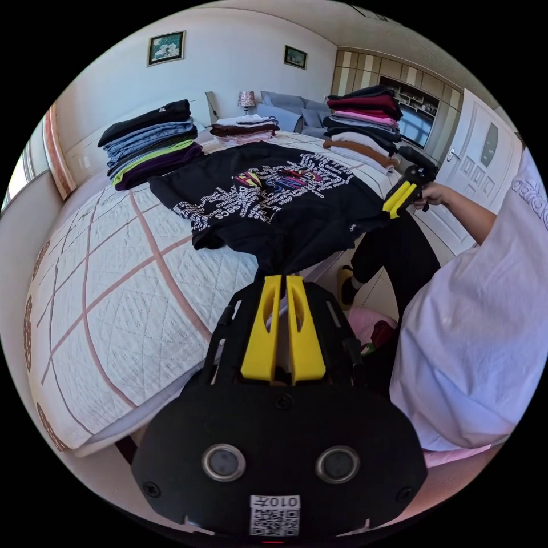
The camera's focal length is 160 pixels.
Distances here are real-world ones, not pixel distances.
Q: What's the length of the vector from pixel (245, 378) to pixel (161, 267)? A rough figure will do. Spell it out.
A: twenty-eight centimetres
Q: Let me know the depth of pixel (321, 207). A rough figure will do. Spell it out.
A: thirty-seven centimetres
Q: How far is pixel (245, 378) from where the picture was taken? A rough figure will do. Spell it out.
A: six centimetres
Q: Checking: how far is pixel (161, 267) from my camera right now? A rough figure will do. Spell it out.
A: twenty-five centimetres
